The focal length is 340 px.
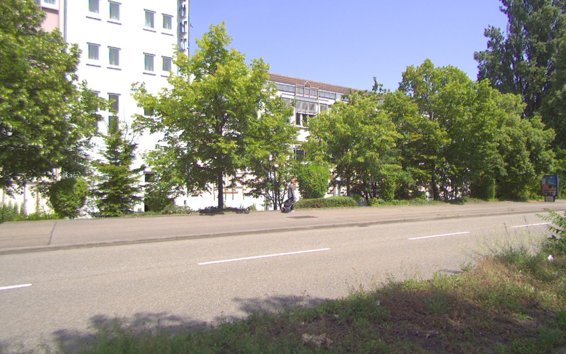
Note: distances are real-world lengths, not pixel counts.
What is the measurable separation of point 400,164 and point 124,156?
63.7ft

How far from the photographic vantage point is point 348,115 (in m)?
20.8

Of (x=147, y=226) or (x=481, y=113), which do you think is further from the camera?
(x=481, y=113)

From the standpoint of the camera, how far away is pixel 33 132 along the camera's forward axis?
11.4 meters

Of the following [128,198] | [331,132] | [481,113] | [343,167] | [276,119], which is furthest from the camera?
[343,167]

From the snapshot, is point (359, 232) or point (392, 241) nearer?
point (392, 241)

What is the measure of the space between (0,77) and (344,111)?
644 inches

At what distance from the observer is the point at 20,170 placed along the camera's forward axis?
12239 millimetres

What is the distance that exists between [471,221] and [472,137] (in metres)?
13.3

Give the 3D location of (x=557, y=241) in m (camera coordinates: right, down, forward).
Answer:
(5.02, 1.12, 6.48)

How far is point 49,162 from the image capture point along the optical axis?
1251cm

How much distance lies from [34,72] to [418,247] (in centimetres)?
1324

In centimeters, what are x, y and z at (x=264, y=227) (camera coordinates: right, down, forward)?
(-63, 163, 1163)

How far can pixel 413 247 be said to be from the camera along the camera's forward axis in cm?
838

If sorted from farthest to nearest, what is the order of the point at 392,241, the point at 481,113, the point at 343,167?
the point at 343,167 → the point at 481,113 → the point at 392,241

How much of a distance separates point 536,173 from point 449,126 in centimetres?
1248

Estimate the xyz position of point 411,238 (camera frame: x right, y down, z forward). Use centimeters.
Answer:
(359, 163, 976)

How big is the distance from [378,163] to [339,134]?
366 centimetres

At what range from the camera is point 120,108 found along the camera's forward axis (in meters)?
22.2

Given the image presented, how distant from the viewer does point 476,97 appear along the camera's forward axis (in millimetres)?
24276

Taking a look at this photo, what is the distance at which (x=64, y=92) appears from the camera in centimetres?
1339

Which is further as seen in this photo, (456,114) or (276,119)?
(456,114)

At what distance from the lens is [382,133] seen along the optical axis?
20859 millimetres
